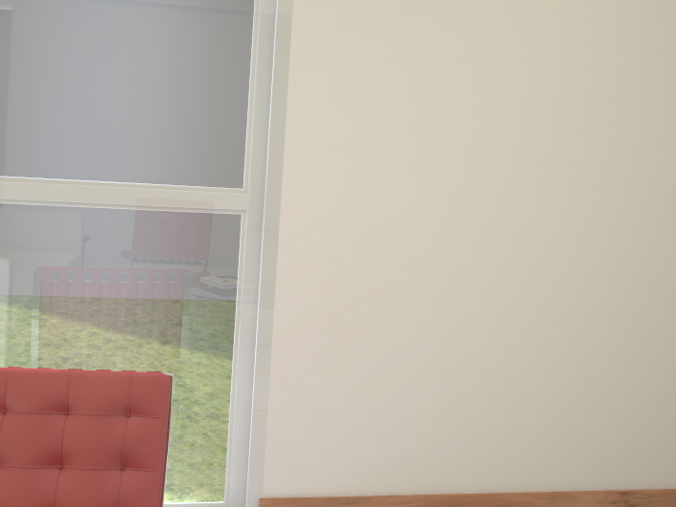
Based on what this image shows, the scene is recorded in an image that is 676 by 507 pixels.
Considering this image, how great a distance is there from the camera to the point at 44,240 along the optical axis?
3.19 meters

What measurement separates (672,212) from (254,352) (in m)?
1.81

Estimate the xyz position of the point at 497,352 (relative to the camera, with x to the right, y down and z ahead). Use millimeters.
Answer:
(648, 400, 3437)

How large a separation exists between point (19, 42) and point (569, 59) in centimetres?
209

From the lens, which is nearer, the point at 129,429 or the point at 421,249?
the point at 129,429

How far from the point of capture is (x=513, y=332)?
3.43 m

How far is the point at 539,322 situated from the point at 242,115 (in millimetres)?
1452

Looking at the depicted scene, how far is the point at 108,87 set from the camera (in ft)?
10.3

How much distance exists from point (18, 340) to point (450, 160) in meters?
1.74

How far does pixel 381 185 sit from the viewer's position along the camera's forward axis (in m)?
3.27

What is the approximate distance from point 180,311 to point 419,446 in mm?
1082

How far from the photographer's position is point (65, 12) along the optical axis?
3083mm

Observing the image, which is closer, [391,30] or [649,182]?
[391,30]

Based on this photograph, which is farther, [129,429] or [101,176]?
[101,176]

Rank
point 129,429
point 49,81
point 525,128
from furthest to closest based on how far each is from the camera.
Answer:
point 525,128, point 49,81, point 129,429

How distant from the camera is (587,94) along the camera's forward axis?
131 inches

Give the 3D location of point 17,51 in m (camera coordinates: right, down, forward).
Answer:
(-1.15, -0.73, 3.08)

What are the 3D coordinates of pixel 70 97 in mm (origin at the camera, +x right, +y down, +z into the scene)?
(-979, -572, 3129)

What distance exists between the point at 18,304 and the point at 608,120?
2.39 m

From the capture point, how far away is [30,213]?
125 inches

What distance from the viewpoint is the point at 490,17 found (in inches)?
127

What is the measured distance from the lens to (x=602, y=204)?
3411 mm

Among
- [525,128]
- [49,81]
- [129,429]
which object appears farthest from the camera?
[525,128]
